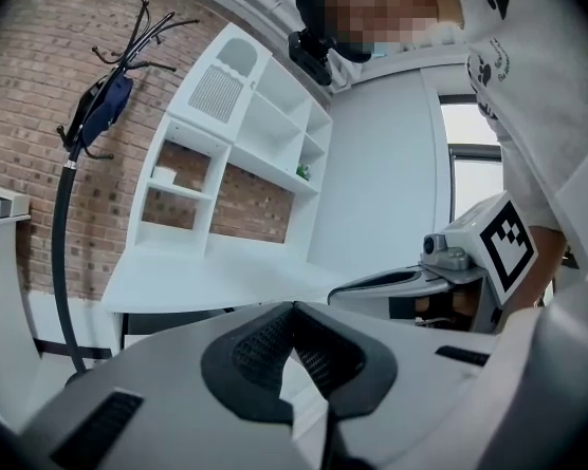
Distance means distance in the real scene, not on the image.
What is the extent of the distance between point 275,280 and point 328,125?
1.25 meters

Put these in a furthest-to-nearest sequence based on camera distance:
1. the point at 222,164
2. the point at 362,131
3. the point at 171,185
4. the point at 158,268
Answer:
the point at 362,131 → the point at 222,164 → the point at 171,185 → the point at 158,268

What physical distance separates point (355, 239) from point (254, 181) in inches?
34.95

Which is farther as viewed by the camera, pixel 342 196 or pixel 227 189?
pixel 342 196

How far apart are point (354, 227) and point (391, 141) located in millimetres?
810

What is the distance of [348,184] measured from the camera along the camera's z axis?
1329 mm

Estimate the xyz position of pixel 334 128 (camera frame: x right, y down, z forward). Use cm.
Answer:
(44.0, -113.8, 149.0)

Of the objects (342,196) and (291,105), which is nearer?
(291,105)

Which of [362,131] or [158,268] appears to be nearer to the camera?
[158,268]

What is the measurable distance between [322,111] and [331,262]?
1221 mm

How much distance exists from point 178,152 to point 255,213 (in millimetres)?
627

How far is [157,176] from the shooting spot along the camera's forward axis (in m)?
0.49

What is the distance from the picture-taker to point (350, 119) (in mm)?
1375

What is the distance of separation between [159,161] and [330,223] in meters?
1.30

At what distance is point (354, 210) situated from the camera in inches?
49.95

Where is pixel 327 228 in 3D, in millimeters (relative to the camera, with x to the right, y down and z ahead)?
(295, -55, 1411)

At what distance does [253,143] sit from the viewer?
3.007 feet

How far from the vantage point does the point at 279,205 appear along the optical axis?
1275mm

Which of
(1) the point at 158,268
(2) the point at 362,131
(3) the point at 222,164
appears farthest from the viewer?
(2) the point at 362,131

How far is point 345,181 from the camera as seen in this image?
1.35 m

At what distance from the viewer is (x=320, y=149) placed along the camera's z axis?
107.5 centimetres

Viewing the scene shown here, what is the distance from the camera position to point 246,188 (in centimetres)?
103.8

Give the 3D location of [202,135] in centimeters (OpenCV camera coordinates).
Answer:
(-37.3, -40.0, 53.3)
